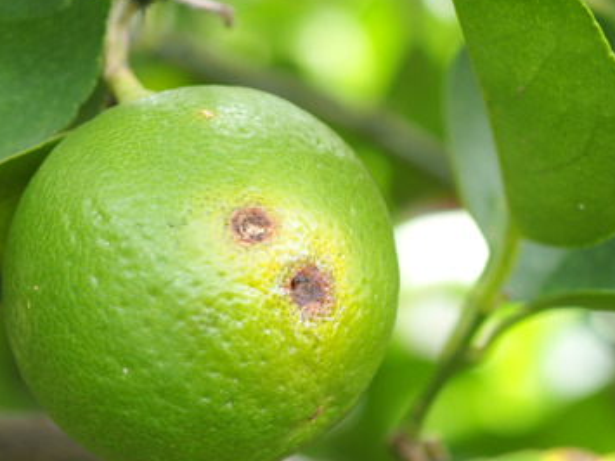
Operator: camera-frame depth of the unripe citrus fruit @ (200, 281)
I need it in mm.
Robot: 205 mm
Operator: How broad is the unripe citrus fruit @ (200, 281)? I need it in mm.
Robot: 46 mm
